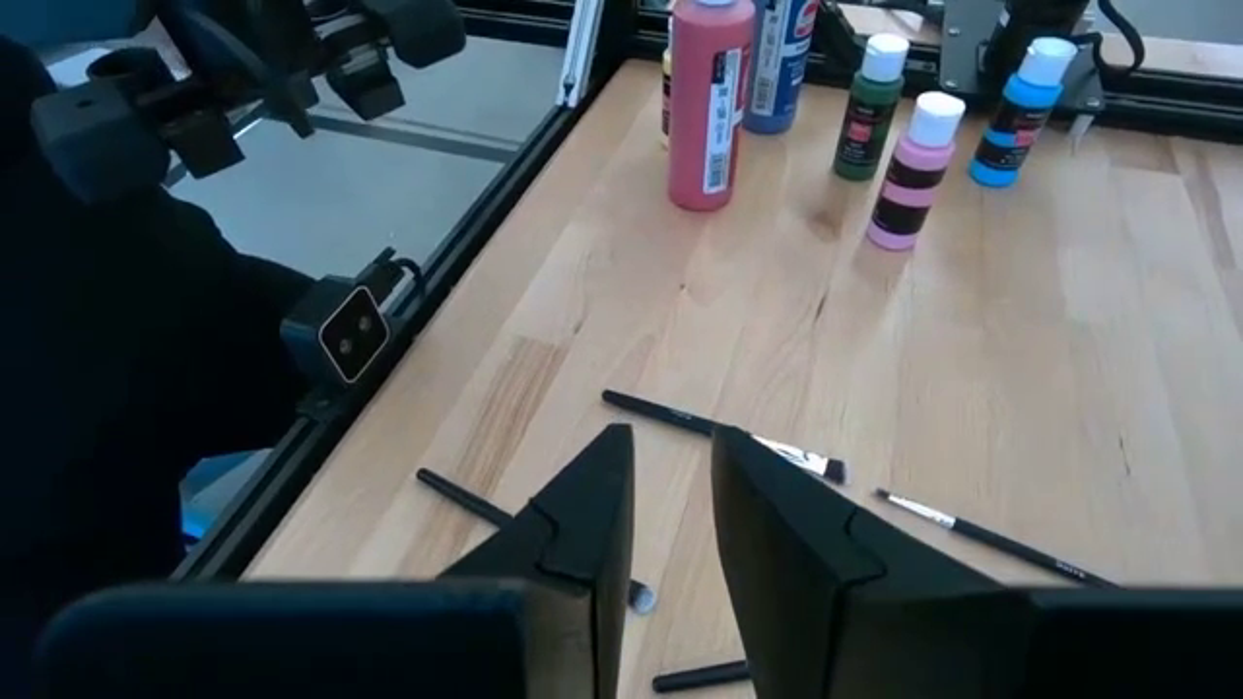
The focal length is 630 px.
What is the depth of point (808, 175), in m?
0.492
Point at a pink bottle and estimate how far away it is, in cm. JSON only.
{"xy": [713, 61], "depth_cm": 37.8}
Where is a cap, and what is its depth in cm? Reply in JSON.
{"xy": [939, 107], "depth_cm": 36.5}
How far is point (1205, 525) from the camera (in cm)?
29.9
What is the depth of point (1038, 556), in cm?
28.7
